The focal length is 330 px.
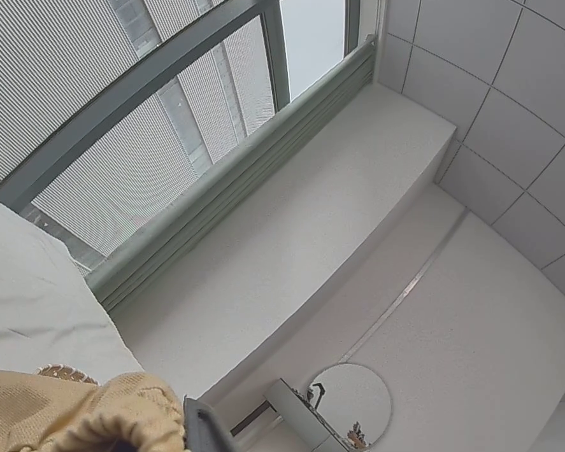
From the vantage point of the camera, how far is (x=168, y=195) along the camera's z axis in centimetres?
182.6

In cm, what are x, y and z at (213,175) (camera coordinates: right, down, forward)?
(-38.9, -29.6, 188.6)

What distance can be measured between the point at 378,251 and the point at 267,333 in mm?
1409

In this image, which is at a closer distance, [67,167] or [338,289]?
[67,167]

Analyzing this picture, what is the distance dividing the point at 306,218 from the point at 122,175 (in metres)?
1.235

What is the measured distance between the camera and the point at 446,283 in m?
2.835

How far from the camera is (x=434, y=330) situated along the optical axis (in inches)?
105.52

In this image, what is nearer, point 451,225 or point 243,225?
point 243,225

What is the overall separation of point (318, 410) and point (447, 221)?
196.6 centimetres

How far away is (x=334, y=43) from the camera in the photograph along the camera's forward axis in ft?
7.815

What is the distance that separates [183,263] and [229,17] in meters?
1.487

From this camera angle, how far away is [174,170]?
1753mm

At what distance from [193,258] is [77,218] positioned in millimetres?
881

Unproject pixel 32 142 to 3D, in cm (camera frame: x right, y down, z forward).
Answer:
(-99.7, -36.2, 106.9)

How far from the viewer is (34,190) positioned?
1062 millimetres

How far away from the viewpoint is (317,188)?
236.0cm

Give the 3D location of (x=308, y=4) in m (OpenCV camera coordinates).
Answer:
(0.240, -1.360, 1.890)

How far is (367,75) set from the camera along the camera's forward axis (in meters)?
2.692

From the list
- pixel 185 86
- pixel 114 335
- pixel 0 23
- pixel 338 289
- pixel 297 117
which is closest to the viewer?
pixel 0 23

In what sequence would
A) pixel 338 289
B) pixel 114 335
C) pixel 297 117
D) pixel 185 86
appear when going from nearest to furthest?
pixel 114 335, pixel 185 86, pixel 297 117, pixel 338 289

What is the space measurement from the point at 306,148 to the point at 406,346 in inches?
67.93

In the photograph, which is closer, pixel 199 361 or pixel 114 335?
pixel 114 335

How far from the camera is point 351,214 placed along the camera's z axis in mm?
2275
